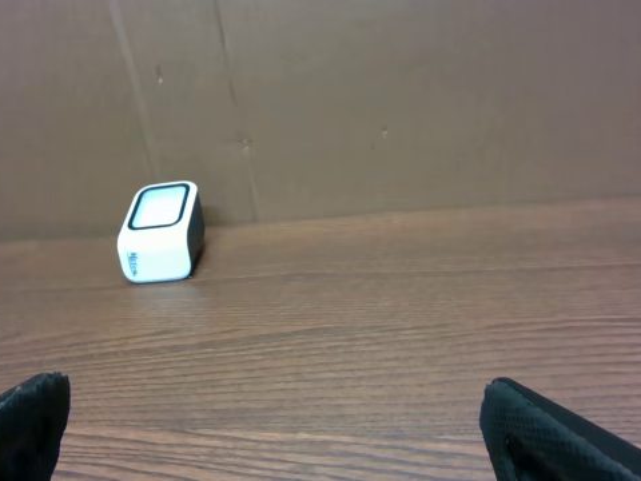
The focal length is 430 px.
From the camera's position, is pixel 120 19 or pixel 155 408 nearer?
pixel 155 408

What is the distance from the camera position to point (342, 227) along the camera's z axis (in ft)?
1.94

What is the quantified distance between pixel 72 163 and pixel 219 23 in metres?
0.32

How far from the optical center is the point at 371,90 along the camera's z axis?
1.776 ft

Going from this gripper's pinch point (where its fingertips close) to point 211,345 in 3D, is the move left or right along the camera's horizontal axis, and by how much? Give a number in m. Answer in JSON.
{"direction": "left", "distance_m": 0.093}

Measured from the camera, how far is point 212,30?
0.53 m

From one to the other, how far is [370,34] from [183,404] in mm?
444

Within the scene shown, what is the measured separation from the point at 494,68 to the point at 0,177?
0.74m

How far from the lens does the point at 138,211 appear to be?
0.53 metres

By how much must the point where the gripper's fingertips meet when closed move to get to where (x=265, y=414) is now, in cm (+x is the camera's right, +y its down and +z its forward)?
(-3.2, 9.5, 22.6)

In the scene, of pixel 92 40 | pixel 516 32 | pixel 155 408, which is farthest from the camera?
pixel 92 40

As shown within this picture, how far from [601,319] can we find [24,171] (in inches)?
30.39

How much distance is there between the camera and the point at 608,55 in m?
0.50

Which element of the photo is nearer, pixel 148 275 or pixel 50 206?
pixel 148 275

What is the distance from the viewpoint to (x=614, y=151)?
547 millimetres

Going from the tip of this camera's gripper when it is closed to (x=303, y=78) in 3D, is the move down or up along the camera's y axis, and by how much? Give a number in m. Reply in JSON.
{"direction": "up", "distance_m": 0.238}

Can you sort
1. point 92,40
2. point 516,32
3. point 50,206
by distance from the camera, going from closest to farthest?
point 516,32 < point 92,40 < point 50,206

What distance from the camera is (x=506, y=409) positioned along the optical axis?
0.09 meters

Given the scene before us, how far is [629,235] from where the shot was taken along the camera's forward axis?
1.581 ft

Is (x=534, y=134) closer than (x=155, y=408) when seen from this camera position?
No

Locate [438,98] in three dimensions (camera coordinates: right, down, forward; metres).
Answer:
(0.141, -0.172, 0.538)

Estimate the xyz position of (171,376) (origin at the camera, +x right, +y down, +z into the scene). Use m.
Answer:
(-0.130, 0.118, 0.367)

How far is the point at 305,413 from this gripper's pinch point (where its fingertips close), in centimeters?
24.2

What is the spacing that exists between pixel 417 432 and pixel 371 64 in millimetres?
411

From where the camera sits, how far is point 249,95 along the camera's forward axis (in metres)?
0.56

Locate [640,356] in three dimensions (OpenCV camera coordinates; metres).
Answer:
(0.230, 0.084, 0.336)

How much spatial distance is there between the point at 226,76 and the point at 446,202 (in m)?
0.33
